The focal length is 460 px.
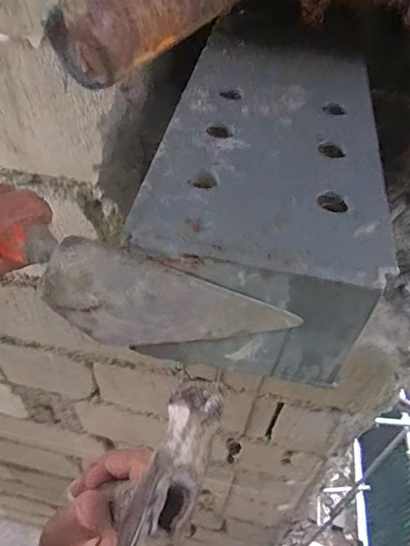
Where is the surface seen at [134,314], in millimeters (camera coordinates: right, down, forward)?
(-49, 29, 317)

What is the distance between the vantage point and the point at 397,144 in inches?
27.17

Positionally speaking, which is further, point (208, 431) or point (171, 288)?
point (208, 431)

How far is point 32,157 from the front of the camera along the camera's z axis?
584mm

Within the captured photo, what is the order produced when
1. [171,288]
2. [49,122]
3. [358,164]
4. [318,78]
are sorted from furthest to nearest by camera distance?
[49,122] → [318,78] → [358,164] → [171,288]

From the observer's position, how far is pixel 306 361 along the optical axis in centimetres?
33.2

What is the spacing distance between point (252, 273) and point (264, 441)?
897 millimetres

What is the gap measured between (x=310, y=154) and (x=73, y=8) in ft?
0.937

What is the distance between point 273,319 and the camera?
301 mm

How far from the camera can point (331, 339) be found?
1.007 feet

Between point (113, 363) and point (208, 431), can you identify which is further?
point (208, 431)

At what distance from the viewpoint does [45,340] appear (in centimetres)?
92.4

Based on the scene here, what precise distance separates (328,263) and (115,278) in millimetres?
132

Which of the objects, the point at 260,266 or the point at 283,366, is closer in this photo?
the point at 260,266

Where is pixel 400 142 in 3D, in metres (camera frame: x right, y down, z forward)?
(0.295, -0.197, 0.688)

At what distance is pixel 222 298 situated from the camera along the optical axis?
0.292m

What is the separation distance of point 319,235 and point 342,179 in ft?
0.221

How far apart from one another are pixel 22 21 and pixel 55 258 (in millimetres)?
313

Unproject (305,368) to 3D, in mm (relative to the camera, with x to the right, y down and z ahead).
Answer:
(74, 70, 338)

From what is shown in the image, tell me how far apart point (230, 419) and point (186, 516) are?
32.72 inches

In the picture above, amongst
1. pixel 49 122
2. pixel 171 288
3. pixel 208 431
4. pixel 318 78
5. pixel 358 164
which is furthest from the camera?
pixel 208 431

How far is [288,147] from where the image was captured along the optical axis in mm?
354

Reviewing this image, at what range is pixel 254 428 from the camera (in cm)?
104.1
